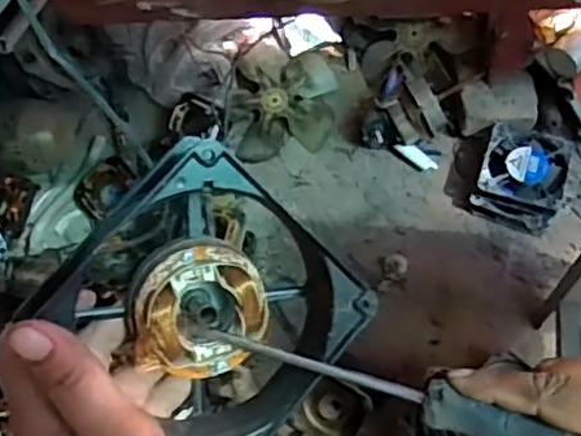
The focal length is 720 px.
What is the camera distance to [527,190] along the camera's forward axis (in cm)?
92.7

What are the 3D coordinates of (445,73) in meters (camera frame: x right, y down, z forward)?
(0.215, -0.201, 0.988)

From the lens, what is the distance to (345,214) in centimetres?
99.2

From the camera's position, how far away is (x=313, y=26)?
1050mm

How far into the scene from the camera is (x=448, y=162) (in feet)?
3.274

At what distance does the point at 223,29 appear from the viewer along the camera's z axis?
1046mm

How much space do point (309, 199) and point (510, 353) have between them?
34.0 centimetres

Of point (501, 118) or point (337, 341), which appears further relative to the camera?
point (501, 118)

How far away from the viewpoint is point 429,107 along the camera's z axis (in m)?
0.947

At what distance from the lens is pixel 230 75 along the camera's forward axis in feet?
3.407

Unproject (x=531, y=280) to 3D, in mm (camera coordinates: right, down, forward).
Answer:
(314, 82, 921)

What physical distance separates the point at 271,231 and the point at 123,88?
30.7cm

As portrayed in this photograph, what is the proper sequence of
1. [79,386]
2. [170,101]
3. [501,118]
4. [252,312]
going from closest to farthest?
1. [79,386]
2. [252,312]
3. [501,118]
4. [170,101]

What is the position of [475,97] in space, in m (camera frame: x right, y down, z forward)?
(0.252, -0.164, 0.967)

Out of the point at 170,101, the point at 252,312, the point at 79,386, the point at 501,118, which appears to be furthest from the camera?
the point at 170,101

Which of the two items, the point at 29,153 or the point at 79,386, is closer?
the point at 79,386

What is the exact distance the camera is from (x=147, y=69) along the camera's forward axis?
103.0 centimetres

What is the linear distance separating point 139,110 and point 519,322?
0.604m

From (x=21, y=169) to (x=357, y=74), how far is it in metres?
0.484

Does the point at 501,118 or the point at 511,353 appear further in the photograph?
the point at 501,118

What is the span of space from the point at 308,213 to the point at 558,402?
723mm

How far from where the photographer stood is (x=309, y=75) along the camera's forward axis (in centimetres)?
103.6

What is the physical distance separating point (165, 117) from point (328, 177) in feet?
0.829
